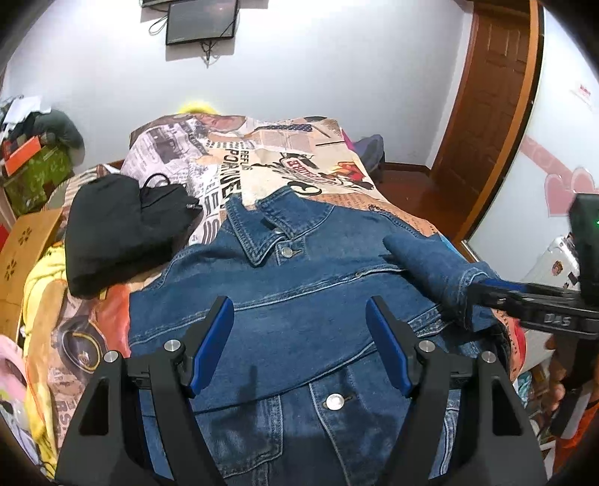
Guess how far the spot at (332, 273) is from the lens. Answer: In this image, the depth of the spot at (332, 273) is roughly 28 cm.
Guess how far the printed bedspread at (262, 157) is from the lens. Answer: In this image, the depth of the printed bedspread at (262, 157) is roughly 62 cm.
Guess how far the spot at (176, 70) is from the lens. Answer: In this image, the depth of the spot at (176, 70) is roughly 91 cm.
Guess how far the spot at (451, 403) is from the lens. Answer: In this image, the depth of the spot at (451, 403) is roughly 14 cm.
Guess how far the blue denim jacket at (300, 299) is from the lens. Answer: In this image, the depth of the blue denim jacket at (300, 299) is roughly 25 cm.
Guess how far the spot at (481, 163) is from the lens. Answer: In this image, the depth of the spot at (481, 163) is roughly 139 cm.
